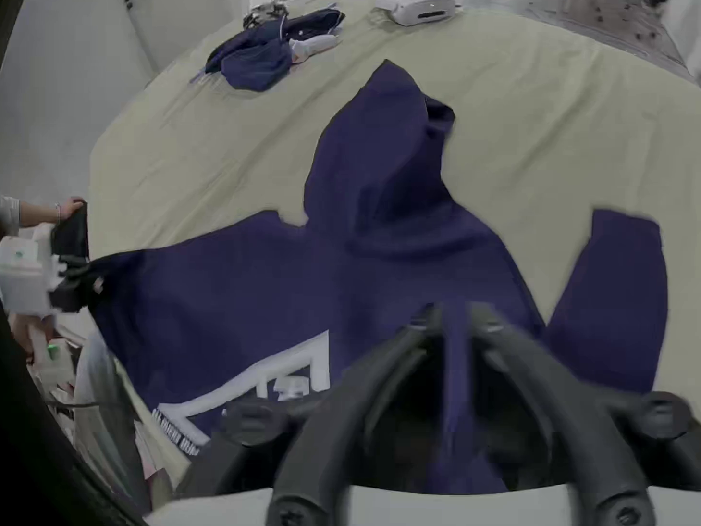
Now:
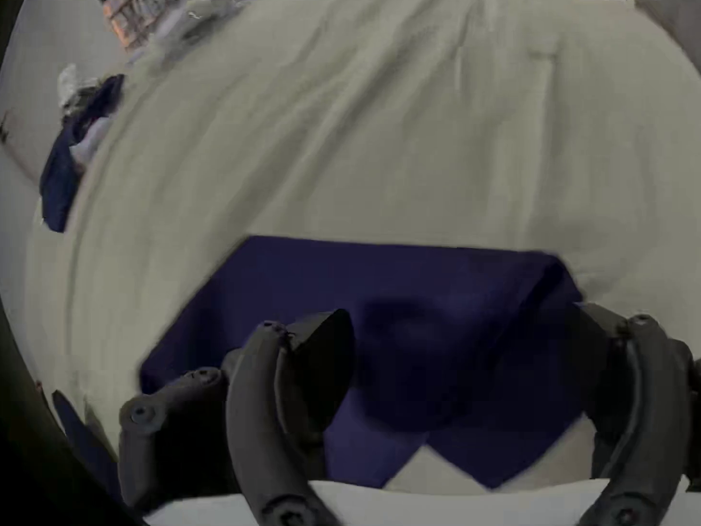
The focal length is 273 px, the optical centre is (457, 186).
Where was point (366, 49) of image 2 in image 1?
[566, 82]
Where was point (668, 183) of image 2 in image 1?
[696, 186]
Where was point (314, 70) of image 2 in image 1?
[541, 82]
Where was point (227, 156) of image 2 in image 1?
[500, 102]
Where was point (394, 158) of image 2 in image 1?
[587, 133]
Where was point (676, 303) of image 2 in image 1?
[692, 228]
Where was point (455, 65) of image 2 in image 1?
[610, 106]
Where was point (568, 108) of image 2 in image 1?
[656, 140]
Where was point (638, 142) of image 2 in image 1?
[686, 165]
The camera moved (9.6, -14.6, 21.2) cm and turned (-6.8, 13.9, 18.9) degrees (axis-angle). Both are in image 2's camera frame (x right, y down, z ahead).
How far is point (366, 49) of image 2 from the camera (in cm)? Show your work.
In image 1: (566, 82)
Lens distortion: too large to triangulate
Depth by eye ≈ 22.8 cm
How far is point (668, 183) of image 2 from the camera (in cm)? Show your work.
In image 1: (696, 186)
Lens distortion: too large to triangulate
Depth by eye ≈ 16.9 cm
